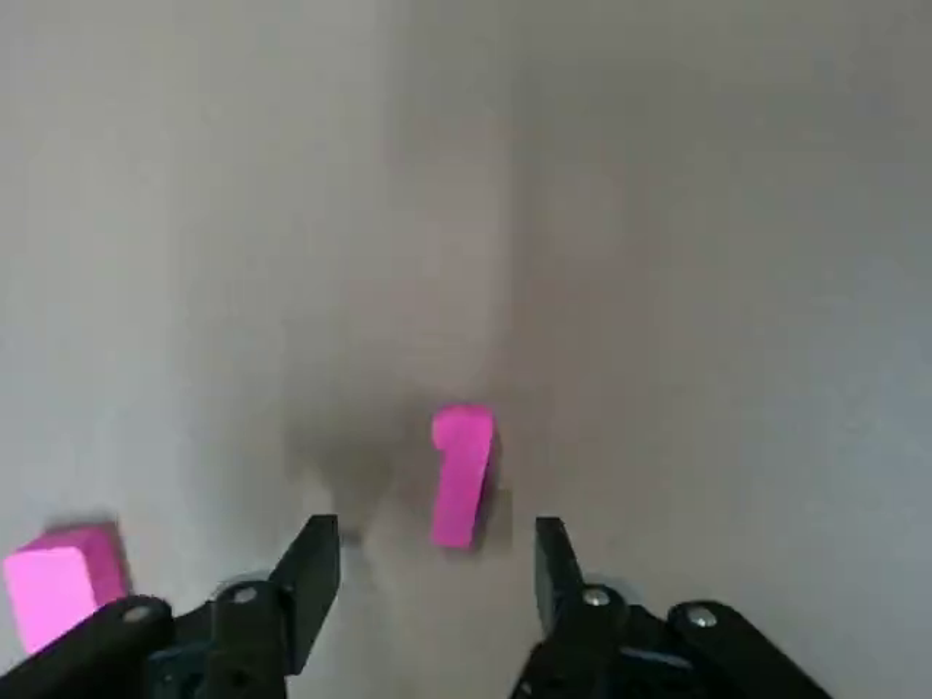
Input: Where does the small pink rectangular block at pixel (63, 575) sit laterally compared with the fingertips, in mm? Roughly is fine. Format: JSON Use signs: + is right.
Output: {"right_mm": -104}
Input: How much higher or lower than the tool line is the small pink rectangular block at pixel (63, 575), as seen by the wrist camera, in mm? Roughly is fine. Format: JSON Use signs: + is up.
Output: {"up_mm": -10}
